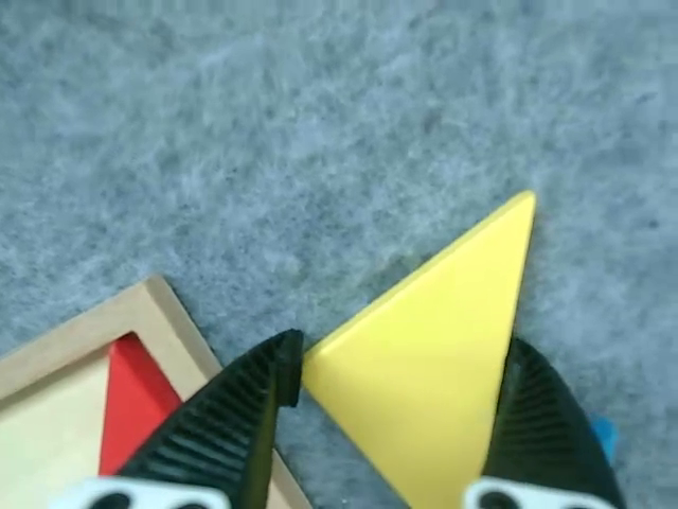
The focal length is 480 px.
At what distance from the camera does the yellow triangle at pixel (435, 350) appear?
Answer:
4.2 in
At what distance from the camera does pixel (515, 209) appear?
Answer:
3.9 in
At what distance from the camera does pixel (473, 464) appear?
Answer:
4.6 in
